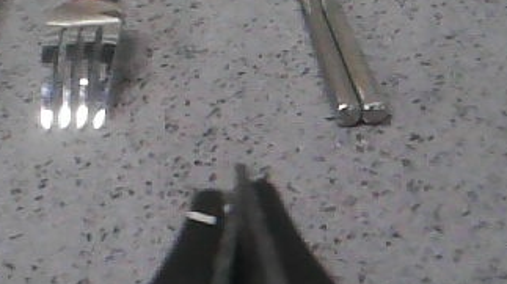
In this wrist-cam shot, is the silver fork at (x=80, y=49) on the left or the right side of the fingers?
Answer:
Left.
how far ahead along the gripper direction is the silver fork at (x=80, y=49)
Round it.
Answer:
About 5 in.
